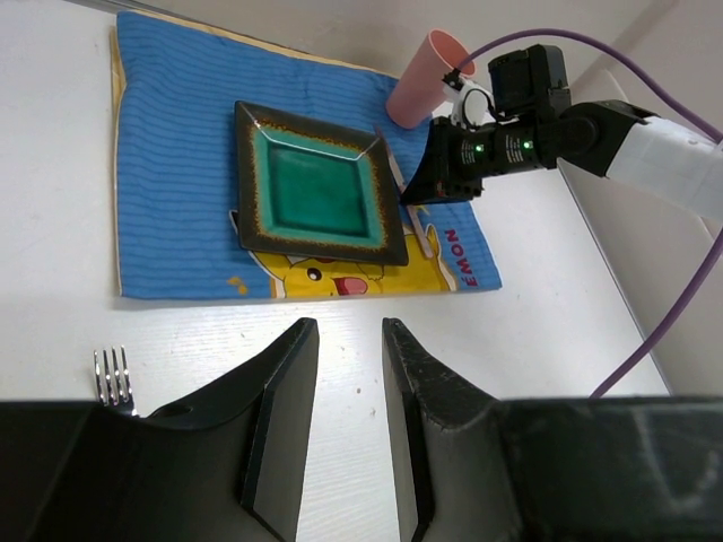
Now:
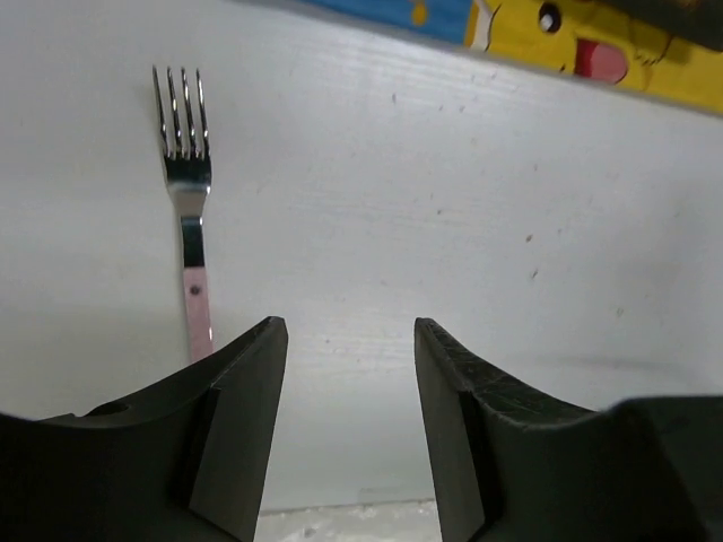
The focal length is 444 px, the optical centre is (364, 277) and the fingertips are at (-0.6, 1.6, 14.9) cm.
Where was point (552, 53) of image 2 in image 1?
[323, 289]
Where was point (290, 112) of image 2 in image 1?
[181, 359]
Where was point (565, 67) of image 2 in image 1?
[332, 293]
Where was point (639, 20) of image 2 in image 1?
[362, 263]
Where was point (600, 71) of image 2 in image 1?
[353, 290]
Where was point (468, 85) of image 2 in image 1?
[283, 316]
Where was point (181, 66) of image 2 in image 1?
[111, 347]
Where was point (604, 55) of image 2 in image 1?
[351, 282]
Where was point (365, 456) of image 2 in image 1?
out of view
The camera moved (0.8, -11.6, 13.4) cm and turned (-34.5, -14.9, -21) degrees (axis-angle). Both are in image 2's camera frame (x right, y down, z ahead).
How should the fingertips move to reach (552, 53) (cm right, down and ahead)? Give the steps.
In image 1: (323, 289)
Lens distortion: too large to triangulate
Estimated depth ≈ 26.4 cm
Right of the camera ≈ 11.4 cm
Down from the camera ≈ -13.5 cm
Offset = (right, down, depth) − fingertips = (11.4, -13.5, 26.4) − (-0.6, 1.6, 14.9) = (12.0, -15.1, 11.5) cm
Between the fingers? no
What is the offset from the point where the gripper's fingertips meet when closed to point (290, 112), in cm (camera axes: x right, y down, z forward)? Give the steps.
In image 1: (181, 359)
Lens distortion: small
With the camera's turn undone = (181, 359) rotated by (34.5, 14.9, 21) degrees = (328, 32)
Disparity in y = 32 − 112 = -80 px
Pixels from centre = 32 − 277 = -245 px
Depth = (focal length × move down − pixels from centre × move ahead) ÷ disparity = (444 × (-11.6) − (-245) × 13.4) ÷ (-80) = (-5150.4 − (-3283)) ÷ (-80) = -1867.4 ÷ (-80) = 23.3 cm
Right of the camera = (x − centre x) × depth ÷ focal length = (290 − 364) × 23.3 ÷ 444 = -3.9 cm
Down from the camera = (y − centre y) × depth ÷ focal length = (112 − 277) × 23.3 ÷ 444 = -8.7 cm
Offset = (right, down, depth) − fingertips = (-3.9, -8.7, 23.3) − (-0.6, 1.6, 14.9) = (-3.3, -10.3, 8.4) cm
Between the fingers? no
